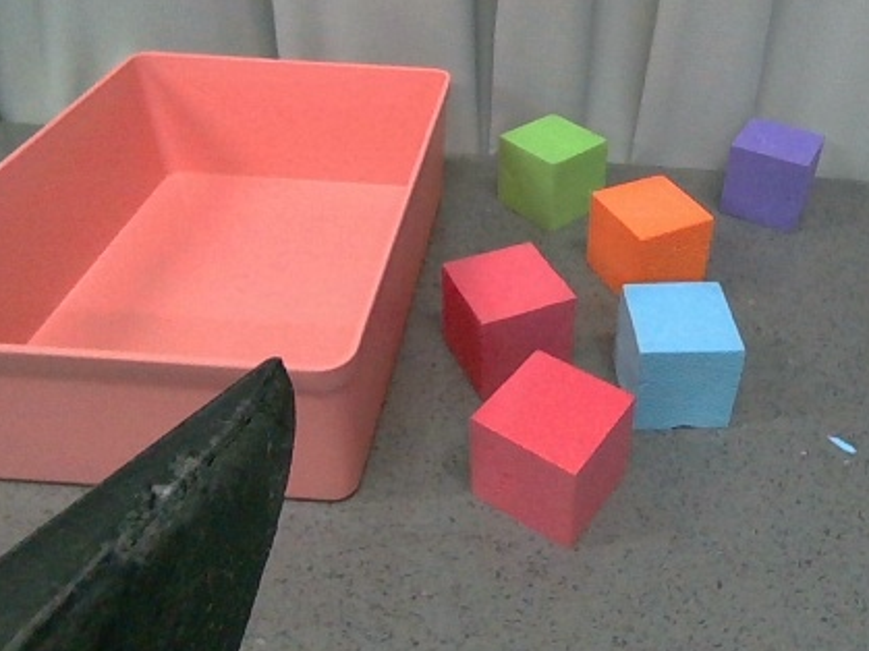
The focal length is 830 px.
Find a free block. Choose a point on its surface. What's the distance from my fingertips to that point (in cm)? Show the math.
Where the fingertips would meet: pixel (629, 414), depth ≈ 10.2 cm
Free block: pixel (550, 436), depth ≈ 38.9 cm
Ahead = object depth - fingertip depth = 38.9 - 10.2 = 28.7 cm
Right of the fingertips ≈ -1.2 cm
Down from the fingertips ≈ 7.1 cm
Total distance = sqrt(ahead^2 + right^2 + down^2) = sqrt(28.7^2 + (-1.2)^2 + 7.1^2) = 29.6 cm
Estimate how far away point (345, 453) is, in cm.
39.7
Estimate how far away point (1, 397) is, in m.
0.374
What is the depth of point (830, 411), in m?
0.496
